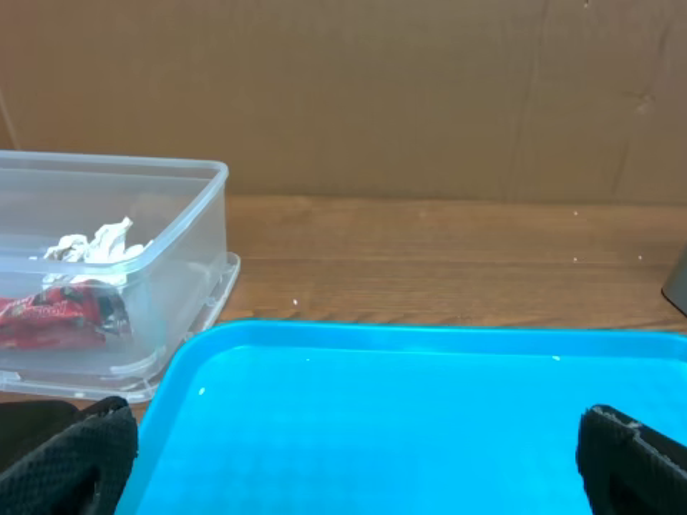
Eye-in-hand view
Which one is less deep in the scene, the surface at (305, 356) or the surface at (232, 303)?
surface at (305, 356)
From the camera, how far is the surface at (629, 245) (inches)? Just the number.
20.1
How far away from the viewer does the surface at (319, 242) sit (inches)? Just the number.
19.9
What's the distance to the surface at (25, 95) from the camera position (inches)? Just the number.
22.3
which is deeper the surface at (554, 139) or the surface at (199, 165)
surface at (554, 139)
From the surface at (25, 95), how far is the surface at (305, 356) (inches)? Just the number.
19.5
